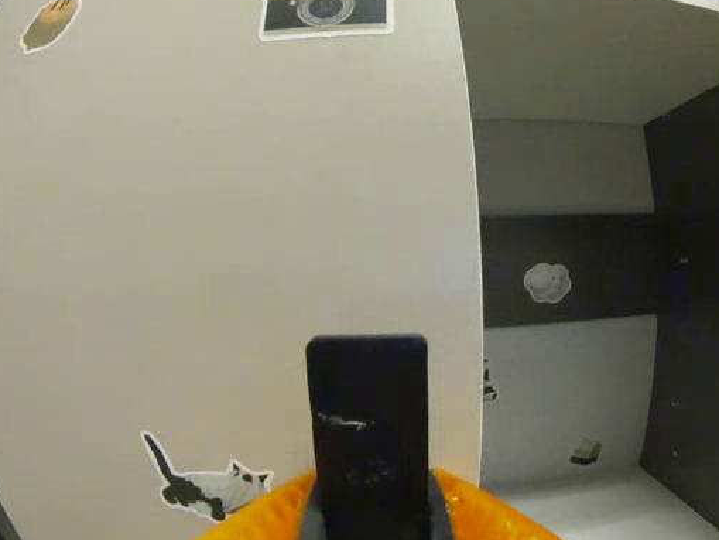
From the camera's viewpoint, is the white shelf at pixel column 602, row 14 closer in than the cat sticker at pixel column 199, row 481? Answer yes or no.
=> No
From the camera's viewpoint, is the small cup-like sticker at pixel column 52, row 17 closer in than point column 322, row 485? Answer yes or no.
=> No
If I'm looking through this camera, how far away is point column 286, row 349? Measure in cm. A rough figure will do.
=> 14cm or so.
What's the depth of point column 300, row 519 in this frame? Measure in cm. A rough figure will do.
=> Looks like 10cm.
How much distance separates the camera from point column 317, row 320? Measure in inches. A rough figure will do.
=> 6in from the camera.
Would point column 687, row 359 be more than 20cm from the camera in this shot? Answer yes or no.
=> Yes
